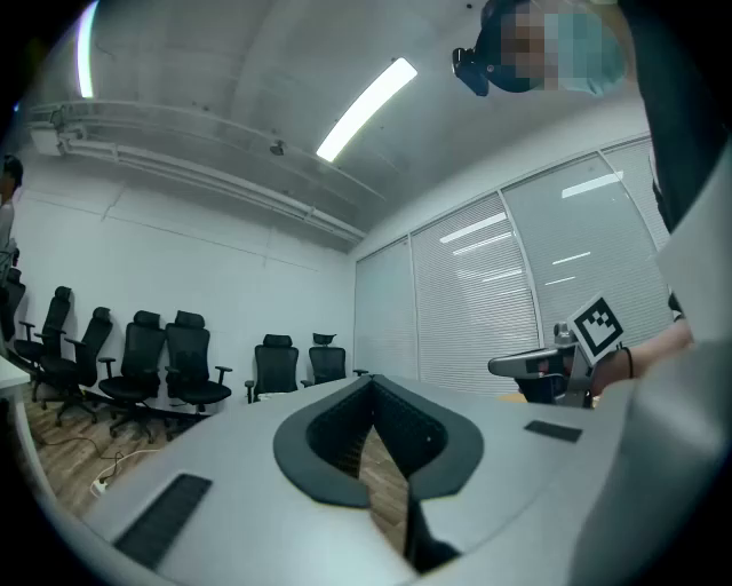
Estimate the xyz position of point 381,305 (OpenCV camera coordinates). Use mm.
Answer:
(173, 162, 2181)

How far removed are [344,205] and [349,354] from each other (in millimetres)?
2544

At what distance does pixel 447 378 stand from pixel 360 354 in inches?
48.29

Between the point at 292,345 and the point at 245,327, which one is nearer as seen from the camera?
the point at 245,327

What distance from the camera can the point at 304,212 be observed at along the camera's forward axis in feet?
7.02

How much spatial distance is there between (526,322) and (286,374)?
2.33 m

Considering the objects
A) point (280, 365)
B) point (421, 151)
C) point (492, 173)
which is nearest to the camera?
point (492, 173)

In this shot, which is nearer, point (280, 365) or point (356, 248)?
point (280, 365)

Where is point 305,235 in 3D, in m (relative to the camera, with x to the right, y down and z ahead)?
(-0.990, -0.916, 2.608)

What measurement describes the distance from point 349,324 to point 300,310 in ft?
2.45

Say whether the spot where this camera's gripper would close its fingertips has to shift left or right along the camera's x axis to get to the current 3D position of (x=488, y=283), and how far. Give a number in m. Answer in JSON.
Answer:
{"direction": "right", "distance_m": 1.006}

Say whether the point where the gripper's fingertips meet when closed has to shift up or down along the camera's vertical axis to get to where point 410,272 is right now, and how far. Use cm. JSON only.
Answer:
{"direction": "up", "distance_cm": 27.3}

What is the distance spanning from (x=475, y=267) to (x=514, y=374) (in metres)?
1.46

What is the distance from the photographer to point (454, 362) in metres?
1.37

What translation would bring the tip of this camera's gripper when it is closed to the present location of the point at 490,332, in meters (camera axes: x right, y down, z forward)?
(0.974, 0.270, 1.095)

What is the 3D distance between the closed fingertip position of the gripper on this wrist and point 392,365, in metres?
1.93

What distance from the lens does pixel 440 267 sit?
1.65m

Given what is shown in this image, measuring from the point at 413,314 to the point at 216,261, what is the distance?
2.40 m

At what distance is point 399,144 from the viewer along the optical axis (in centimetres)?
196.6

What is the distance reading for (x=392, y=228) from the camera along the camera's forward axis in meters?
2.27

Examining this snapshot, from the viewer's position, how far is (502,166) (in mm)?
1228

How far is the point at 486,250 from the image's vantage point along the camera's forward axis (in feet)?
4.35

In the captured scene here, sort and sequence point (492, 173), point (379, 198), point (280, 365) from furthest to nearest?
point (379, 198), point (280, 365), point (492, 173)

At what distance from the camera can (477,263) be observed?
1.38 metres

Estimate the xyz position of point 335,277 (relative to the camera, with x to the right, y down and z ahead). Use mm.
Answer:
(-529, -243, 2805)

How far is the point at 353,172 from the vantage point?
2429mm
